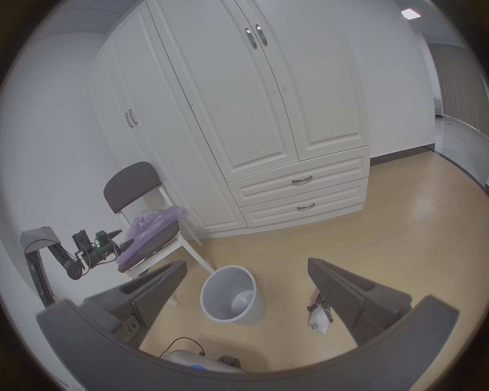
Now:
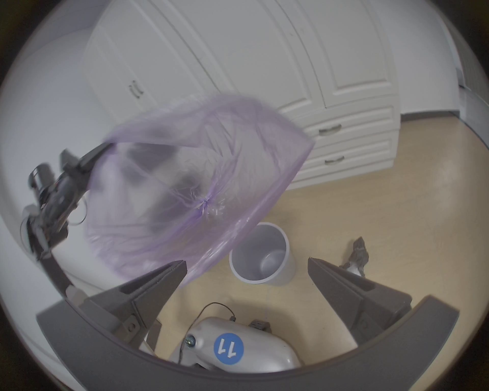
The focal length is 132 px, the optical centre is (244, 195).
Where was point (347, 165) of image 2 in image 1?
[318, 211]
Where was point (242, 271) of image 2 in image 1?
[212, 311]
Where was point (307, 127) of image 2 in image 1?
[281, 177]
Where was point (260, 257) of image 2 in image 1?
[230, 297]
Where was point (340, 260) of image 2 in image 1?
[308, 301]
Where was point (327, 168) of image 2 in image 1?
[299, 213]
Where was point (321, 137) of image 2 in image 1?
[294, 186]
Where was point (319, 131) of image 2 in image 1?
[292, 181]
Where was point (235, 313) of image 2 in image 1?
[204, 349]
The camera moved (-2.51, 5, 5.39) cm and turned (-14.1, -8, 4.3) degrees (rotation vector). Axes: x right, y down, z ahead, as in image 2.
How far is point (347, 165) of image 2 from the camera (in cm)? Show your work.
In image 1: (318, 211)
Lens distortion: too large to triangulate
Depth ≈ 61.8 cm
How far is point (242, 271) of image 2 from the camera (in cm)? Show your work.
In image 1: (212, 311)
Lens distortion: too large to triangulate
Depth ≈ 45.9 cm
